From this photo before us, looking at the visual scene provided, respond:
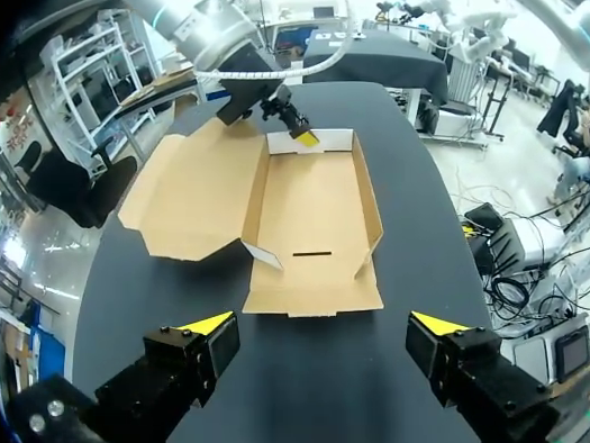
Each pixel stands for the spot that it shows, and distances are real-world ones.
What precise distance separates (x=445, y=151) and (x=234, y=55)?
1.75m

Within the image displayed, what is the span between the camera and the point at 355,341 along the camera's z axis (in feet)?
0.76

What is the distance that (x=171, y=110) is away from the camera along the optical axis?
108.97 inches

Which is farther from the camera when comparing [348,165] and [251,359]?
[348,165]

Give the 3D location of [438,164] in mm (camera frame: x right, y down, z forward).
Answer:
(985, -414, 1393)

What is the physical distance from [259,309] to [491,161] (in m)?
2.06

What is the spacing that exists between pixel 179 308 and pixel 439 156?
1.77 m

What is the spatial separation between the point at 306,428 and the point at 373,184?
1.165 feet

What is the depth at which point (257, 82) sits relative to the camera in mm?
275

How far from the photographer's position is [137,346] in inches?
10.19

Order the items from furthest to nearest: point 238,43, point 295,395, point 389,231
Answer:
point 389,231
point 238,43
point 295,395

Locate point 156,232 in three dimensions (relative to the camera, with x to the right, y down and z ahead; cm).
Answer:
(-16.4, 1.0, 24.5)

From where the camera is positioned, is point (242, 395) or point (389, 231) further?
point (389, 231)

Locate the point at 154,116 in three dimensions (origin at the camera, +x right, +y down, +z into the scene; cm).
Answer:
(-206.8, -152.9, 274.0)

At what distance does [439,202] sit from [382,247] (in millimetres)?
133

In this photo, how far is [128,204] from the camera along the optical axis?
0.853 ft

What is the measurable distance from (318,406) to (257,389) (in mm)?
70

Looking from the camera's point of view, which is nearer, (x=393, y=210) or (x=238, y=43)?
(x=238, y=43)

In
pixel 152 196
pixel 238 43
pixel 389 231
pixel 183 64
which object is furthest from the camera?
pixel 183 64

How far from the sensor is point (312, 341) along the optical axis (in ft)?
0.79

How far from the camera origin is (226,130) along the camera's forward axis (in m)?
0.35

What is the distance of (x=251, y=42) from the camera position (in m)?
0.24

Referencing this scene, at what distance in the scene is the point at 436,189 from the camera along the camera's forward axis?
1.112 feet
